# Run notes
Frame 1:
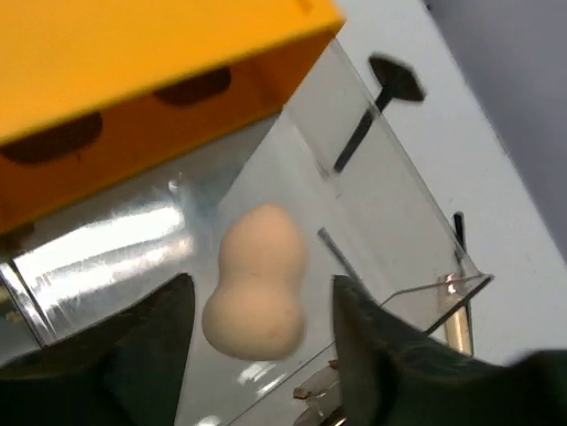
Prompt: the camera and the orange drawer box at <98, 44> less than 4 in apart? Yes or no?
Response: no

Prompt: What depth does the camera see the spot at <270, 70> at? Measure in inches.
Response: Around 9 in.

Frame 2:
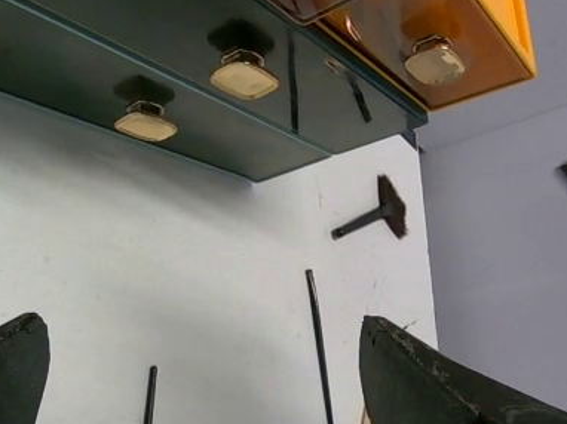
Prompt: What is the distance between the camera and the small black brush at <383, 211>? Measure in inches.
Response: It's roughly 29 in from the lens.

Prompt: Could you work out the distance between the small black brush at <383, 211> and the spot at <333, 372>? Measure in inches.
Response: Roughly 10 in.

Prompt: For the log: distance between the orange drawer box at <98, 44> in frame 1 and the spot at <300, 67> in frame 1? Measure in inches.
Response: My estimate is 4 in.

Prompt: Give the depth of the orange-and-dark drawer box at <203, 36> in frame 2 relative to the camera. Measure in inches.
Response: The depth is 12 in.

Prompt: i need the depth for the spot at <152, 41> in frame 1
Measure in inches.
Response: Roughly 6 in.

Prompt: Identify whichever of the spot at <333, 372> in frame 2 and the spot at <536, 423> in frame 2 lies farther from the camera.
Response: The spot at <333, 372> in frame 2 is the farther one.

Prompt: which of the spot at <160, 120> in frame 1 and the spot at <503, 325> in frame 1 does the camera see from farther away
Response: Looks like the spot at <503, 325> in frame 1.

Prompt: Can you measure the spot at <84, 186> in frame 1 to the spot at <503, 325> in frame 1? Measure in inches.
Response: About 18 in, straight-line.

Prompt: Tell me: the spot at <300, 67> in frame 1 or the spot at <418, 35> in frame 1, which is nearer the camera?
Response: That would be the spot at <300, 67> in frame 1.

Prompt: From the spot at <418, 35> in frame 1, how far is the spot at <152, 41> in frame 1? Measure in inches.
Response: I get 20 in.

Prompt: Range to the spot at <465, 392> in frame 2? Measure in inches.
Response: Its depth is about 4 in.

